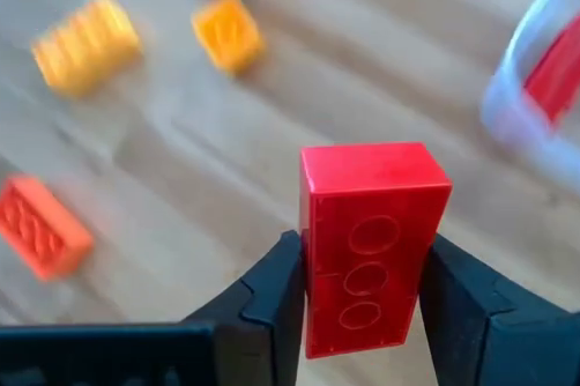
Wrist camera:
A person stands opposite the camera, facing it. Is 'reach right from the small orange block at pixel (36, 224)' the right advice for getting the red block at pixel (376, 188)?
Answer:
No
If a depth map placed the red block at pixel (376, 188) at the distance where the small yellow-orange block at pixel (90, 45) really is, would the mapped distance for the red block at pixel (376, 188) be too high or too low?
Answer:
Too high
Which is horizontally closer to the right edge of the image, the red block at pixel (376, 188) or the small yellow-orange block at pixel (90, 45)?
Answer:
The red block
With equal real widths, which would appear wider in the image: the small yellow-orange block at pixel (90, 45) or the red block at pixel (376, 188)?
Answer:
The red block
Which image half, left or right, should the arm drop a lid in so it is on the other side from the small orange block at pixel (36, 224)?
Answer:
Right
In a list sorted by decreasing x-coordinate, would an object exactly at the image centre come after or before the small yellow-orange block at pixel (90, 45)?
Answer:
Before
